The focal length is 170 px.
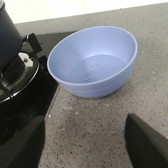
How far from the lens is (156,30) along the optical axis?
39.4cm

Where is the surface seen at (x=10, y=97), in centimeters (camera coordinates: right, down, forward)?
(-14.6, 2.6, 34.7)

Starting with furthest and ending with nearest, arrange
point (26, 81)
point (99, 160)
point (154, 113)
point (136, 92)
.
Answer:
point (26, 81) → point (136, 92) → point (154, 113) → point (99, 160)

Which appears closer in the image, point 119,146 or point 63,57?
point 119,146

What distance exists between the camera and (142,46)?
370 mm

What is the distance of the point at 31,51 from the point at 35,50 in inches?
1.03

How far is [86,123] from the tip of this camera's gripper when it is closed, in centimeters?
16.3

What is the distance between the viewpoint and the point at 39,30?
0.542m

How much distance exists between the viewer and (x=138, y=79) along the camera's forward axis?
31.0 cm

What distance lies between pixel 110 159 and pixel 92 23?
0.375 metres

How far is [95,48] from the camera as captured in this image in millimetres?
350

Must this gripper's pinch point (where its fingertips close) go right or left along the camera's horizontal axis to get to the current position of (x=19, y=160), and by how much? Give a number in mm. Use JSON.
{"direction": "left", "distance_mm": 29}

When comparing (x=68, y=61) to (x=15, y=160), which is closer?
(x=15, y=160)

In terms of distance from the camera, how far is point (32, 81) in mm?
373

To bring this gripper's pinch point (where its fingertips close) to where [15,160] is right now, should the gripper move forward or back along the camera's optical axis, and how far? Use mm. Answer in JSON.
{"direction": "back", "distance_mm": 49}

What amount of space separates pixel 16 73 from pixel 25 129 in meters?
0.308

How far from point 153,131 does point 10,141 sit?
71 millimetres

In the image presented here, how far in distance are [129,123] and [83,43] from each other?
261mm

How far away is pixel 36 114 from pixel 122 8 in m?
0.393

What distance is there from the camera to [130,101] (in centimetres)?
28.4

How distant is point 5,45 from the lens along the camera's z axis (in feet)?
1.032

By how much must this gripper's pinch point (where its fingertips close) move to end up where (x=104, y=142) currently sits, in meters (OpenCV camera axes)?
(0.027, 0.055, 0.131)

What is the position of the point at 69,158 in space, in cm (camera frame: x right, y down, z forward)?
(-2.1, 10.5, 24.7)

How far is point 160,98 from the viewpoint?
0.274 metres

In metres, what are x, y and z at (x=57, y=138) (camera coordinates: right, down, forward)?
(-0.042, 0.085, 0.273)

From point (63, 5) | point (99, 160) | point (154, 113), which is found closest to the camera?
point (99, 160)

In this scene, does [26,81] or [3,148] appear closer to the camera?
[3,148]
